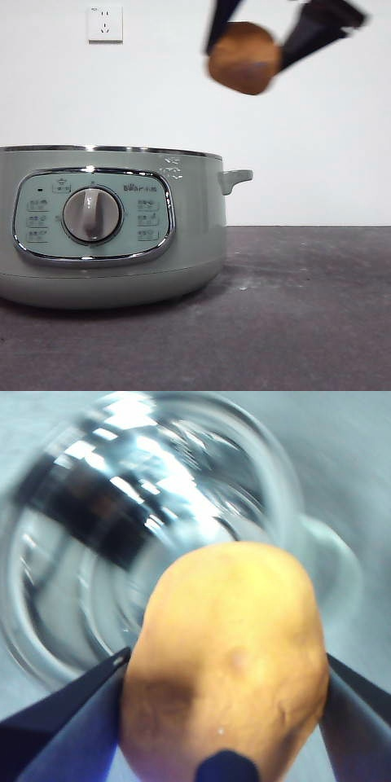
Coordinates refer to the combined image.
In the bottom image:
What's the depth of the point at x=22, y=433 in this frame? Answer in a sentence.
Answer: The distance from the camera to the point at x=22, y=433 is 556 mm.
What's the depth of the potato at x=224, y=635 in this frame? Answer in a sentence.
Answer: The distance from the camera to the potato at x=224, y=635 is 87 mm.
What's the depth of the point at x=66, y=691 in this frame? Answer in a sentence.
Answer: The distance from the camera to the point at x=66, y=691 is 98 mm.
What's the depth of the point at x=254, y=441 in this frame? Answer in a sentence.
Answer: The distance from the camera to the point at x=254, y=441 is 256 mm.
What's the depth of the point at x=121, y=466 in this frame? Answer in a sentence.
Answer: The distance from the camera to the point at x=121, y=466 is 331 mm.
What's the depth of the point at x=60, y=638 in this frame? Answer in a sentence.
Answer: The distance from the camera to the point at x=60, y=638 is 299 mm.
